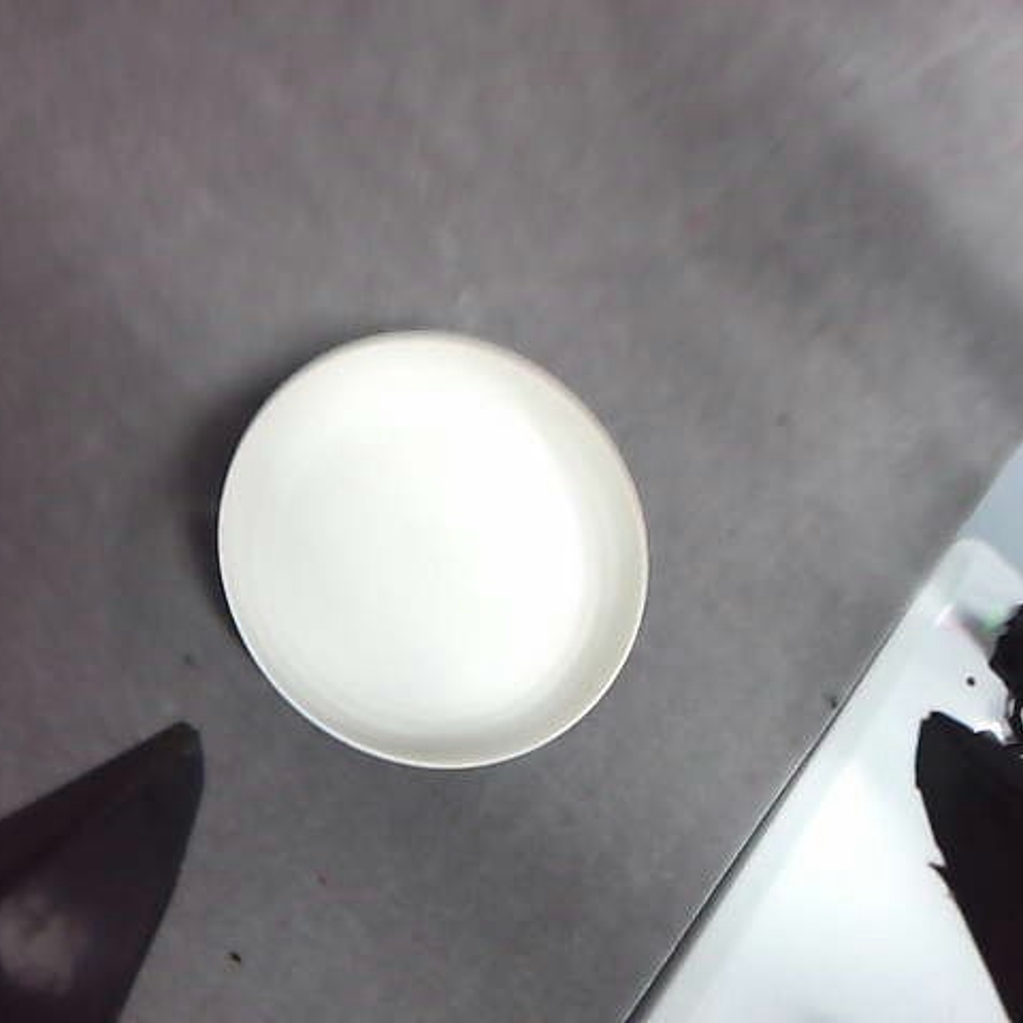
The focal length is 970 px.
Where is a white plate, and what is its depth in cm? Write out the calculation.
Position in the image: (431, 542)
Opposite edges: (433, 333), (433, 768)
Size in pixels = 768 - 333 = 435 px
Physical size ≈ 20.7 cm
Distance = focal length * physical size / size in pixels = 970 * 20.7 / 435 = 46.2 cm
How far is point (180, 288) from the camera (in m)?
0.469
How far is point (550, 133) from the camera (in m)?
0.572
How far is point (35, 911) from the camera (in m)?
0.090
